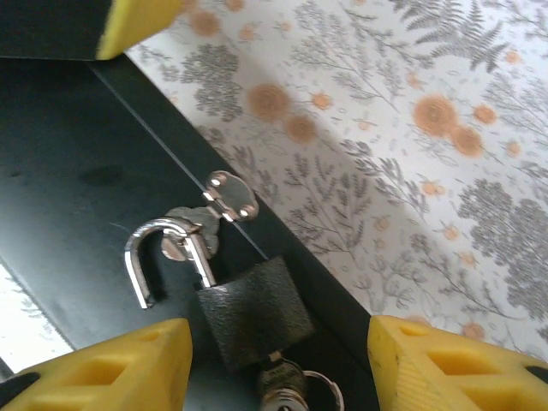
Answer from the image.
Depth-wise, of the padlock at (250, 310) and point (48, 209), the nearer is the padlock at (250, 310).
